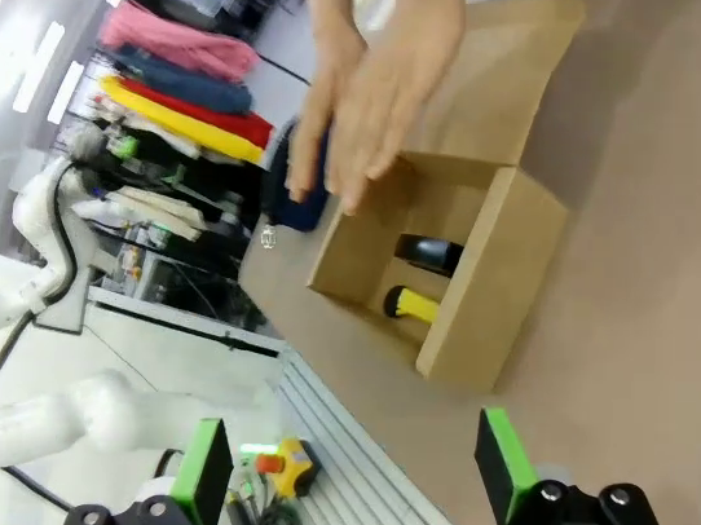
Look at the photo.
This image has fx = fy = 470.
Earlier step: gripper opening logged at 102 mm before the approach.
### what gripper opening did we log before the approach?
The logged gripper opening was 102 mm.

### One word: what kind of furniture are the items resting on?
Table

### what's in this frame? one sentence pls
A tilted wrist-camera view of a person's hands over an open cardboard box holding a black item and a yellow-and-black item, with green-tipped gripper fingers at the bottom edge and white robot arms and folded fabric off to the left.

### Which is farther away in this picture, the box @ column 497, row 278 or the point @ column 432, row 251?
the point @ column 432, row 251

